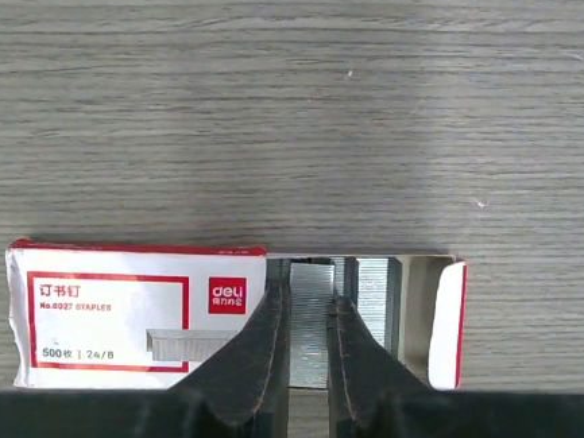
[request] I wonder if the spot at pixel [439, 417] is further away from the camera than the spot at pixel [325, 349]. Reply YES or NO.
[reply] NO
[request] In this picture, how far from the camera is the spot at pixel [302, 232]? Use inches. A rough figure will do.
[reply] About 6 inches.
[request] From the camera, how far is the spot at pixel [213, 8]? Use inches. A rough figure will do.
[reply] About 6 inches.
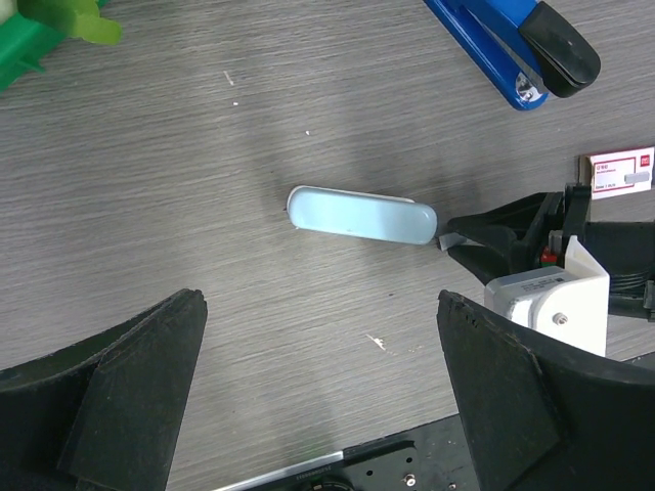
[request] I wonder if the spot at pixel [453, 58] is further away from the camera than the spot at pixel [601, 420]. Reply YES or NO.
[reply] YES
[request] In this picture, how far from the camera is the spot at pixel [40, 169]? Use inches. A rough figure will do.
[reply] About 11 inches.
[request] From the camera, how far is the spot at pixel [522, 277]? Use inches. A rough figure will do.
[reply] About 7 inches.
